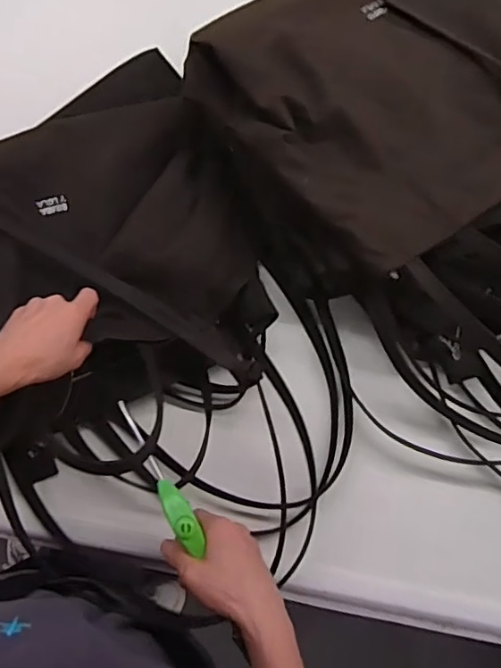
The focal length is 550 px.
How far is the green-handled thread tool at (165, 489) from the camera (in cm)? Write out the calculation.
Edges: (123, 401), (201, 559)
Real size across the line of sight ≈ 15.6 cm
Size in the image = sqrt((201 - 123)^2 + (559 - 401)^2) = 176 px
Depth = focal length * real size / size in the image = 550 * 15.6 / 176 = 48.8 cm
